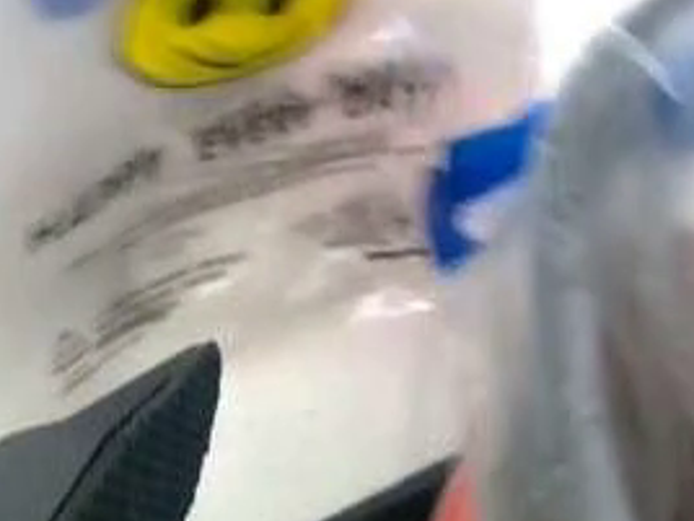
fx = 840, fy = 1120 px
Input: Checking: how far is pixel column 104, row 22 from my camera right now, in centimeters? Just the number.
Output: 36.9
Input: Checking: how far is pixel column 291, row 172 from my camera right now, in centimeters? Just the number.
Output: 46.6
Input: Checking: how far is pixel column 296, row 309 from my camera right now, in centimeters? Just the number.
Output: 51.1
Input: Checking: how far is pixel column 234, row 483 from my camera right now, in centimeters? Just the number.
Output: 55.5
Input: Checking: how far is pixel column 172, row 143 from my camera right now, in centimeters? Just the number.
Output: 42.2
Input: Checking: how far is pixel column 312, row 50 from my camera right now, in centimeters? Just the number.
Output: 43.5
